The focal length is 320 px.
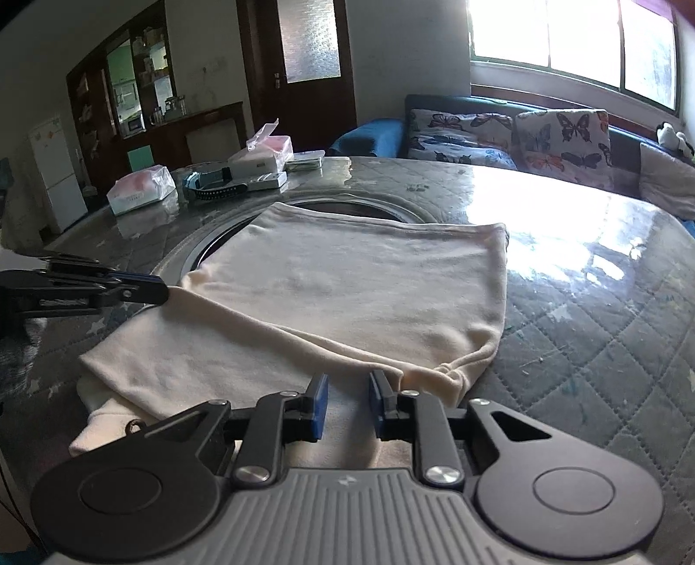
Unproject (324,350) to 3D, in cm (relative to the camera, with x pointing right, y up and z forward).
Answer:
(-1.2, -3.6, 16.7)

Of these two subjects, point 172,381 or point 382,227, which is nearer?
point 172,381

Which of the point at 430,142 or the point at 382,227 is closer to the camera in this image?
the point at 382,227

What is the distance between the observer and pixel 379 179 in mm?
484

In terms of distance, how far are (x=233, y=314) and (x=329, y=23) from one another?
8.978 ft

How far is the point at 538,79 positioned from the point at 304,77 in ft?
6.31

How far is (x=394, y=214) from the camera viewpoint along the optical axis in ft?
1.23

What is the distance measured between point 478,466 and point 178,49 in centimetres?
331.8

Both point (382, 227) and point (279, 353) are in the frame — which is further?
point (382, 227)

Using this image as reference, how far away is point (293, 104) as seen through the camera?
2.34 metres

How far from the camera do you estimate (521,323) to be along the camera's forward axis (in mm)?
209

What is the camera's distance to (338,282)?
0.27 meters

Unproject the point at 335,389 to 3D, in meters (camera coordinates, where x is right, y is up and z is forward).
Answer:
(-0.006, -0.052, 0.152)

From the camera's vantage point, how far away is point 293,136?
2.48 meters

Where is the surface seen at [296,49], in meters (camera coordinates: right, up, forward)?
(-0.417, 1.956, 2.160)

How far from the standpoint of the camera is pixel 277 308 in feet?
0.81

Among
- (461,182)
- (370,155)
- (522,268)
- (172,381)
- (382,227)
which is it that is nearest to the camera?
(172,381)

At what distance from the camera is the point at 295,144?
2.51 metres

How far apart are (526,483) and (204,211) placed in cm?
49.6

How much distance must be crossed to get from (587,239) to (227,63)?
278.5 centimetres

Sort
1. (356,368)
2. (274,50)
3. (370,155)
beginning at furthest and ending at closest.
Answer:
(274,50) → (370,155) → (356,368)

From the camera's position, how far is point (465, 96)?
1.73m

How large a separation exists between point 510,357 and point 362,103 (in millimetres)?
2198
